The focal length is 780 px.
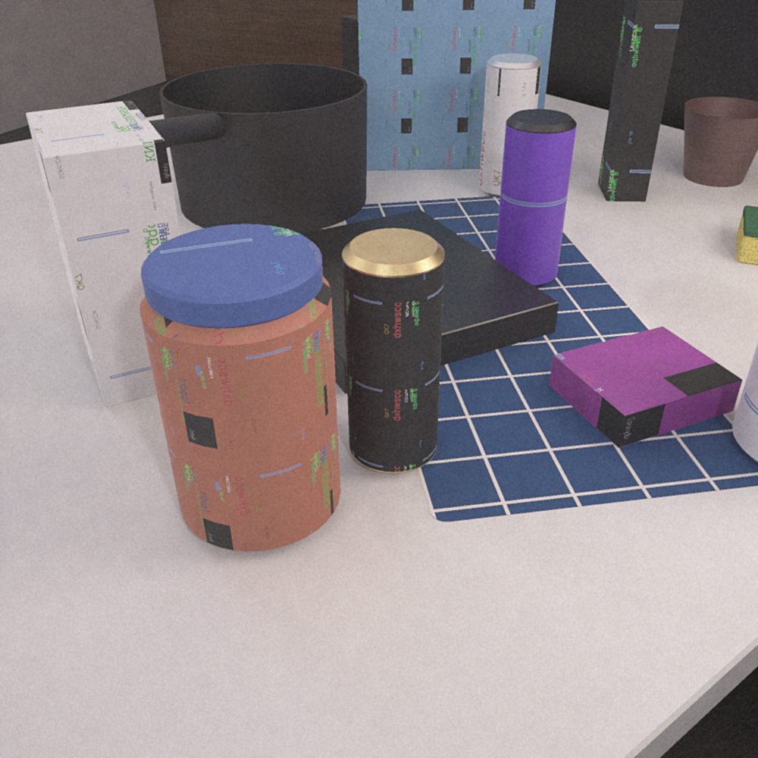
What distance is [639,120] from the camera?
2.505ft

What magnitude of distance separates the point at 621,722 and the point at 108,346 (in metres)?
0.359

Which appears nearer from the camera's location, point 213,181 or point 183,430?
point 183,430

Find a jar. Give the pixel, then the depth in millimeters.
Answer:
(245, 382), 342 millimeters

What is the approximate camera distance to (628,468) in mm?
459

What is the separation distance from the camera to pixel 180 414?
0.360m

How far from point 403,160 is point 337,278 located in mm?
335

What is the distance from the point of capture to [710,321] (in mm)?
603

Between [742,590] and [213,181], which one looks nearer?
[742,590]

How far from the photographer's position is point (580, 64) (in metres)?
1.164

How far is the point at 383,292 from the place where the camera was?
38.6 centimetres

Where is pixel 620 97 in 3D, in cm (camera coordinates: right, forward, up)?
(23.5, 76.1, 27.4)

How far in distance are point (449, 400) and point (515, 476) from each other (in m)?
0.083

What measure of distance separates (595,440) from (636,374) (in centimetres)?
5.2

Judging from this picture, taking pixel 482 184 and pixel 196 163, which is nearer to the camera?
pixel 196 163

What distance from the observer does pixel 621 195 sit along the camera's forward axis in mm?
806

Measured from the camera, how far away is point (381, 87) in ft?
2.775

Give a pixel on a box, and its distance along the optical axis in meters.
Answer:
[638, 97], 0.752 meters

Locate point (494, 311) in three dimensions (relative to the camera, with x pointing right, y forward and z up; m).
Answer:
(0.083, 0.562, 0.048)
